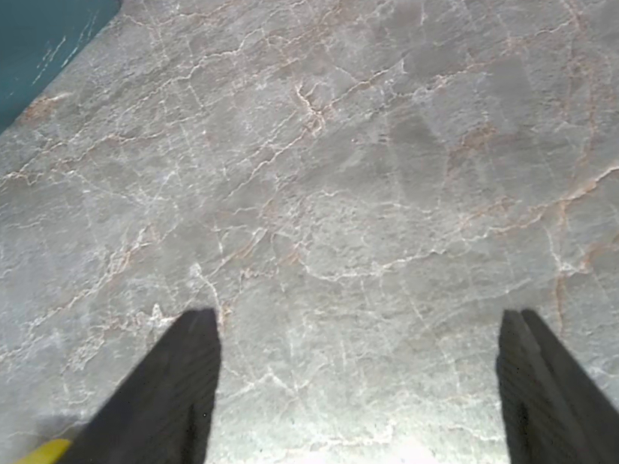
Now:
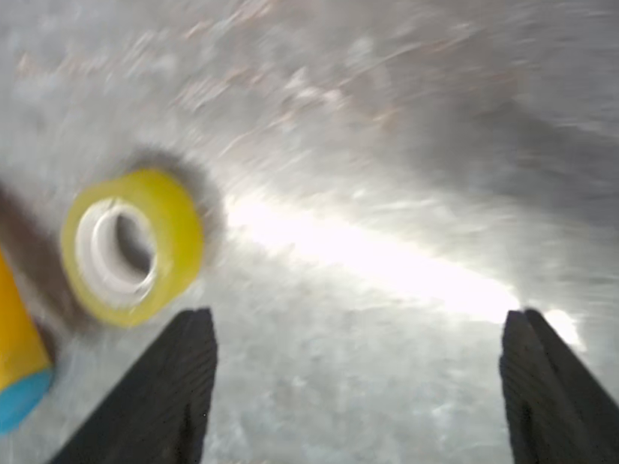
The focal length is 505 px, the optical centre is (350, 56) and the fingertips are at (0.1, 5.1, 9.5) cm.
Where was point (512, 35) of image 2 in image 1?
[288, 227]
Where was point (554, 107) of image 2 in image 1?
[327, 268]
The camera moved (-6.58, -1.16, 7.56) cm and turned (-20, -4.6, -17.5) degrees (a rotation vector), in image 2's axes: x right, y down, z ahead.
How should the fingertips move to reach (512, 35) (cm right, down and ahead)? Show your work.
In image 1: (288, 227)
Lens distortion: small
Without the rotation = (288, 227) rotated by (20, 4.6, 17.5) degrees = (311, 28)
Disparity in x = 311 - 512 = -201 px
Pixels from centre = 311 - 350 = -39 px
Depth = (focal length * move right - pixels from centre * move ahead) / disparity = (505 * (-6.58) - (-39) * 7.56) / (-201) = (-3322.9 - (-294.84)) / (-201) = -3028.06 / (-201) = 15.1 cm
Right of the camera = (x - centre x) * depth / focal length = (512 - 350) * 15.1 / 505 = 4.8 cm
Down from the camera = (y - centre y) * depth / focal length = (35 - 56) * 15.1 / 505 = -0.6 cm
From the fingertips = (right, down, depth) - fingertips = (4.8, -0.6, 15.1) - (0.1, 5.1, 9.5) = (4.7, -5.7, 5.6) cm
Is that point where the fingertips would close? no
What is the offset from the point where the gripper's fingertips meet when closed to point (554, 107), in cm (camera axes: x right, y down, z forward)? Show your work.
In image 1: (327, 268)
Lens distortion: small
Without the rotation = (327, 268) rotated by (20, 4.6, 17.5) degrees = (335, 73)
Disparity in x = 335 - 554 = -219 px
Pixels from centre = 335 - 350 = -15 px
Depth = (focal length * move right - pixels from centre * move ahead) / disparity = (505 * (-6.58) - (-15) * 7.56) / (-219) = (-3322.9 - (-113.4)) / (-219) = -3209.5 / (-219) = 14.7 cm
Right of the camera = (x - centre x) * depth / focal length = (554 - 350) * 14.7 / 505 = 5.9 cm
Down from the camera = (y - centre y) * depth / focal length = (107 - 56) * 14.7 / 505 = 1.5 cm
From the fingertips = (right, down, depth) - fingertips = (5.9, 1.5, 14.7) - (0.1, 5.1, 9.5) = (5.8, -3.6, 5.2) cm
Is that point where the fingertips would close? no
